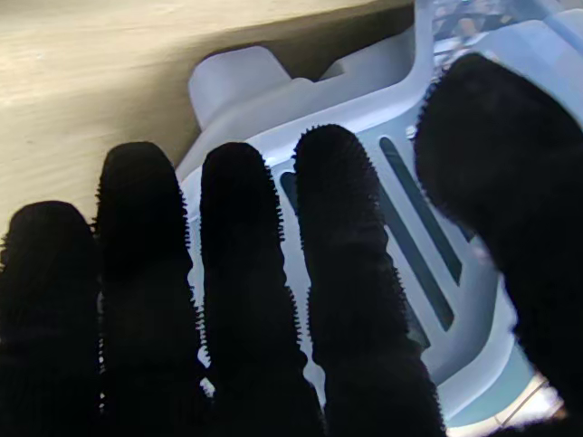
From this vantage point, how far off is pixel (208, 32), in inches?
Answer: 8.9 in
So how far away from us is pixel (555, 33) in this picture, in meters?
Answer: 0.272 m
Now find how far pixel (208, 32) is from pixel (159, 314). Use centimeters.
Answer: 17.0 cm
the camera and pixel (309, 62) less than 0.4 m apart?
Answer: Yes
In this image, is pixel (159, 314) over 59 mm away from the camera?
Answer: Yes
